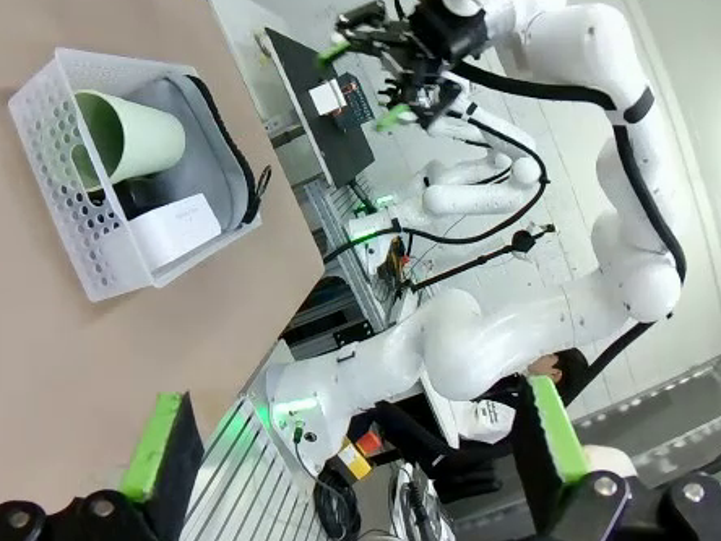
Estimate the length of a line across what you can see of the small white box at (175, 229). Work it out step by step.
Real size ≈ 4.7 cm
Opposite edges: (164, 205), (187, 252)
Size in the image = √((187 − 164)² + (252 − 205)²) = 52 px
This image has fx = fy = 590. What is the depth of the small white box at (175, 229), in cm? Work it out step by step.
Depth = focal length × real size / size in the image = 590 × 4.7 / 52 = 53.3 cm
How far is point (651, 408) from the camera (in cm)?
311.9
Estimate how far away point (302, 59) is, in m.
2.300
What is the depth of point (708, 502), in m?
0.080
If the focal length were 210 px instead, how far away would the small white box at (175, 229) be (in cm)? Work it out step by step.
Depth = focal length × real size / size in the image = 210 × 4.7 / 52 = 19.0 cm
